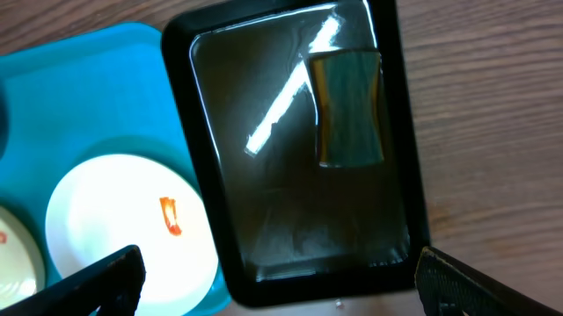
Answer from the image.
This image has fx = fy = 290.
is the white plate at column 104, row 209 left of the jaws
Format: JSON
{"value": true}
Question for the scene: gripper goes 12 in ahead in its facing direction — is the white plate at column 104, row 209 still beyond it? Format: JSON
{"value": false}
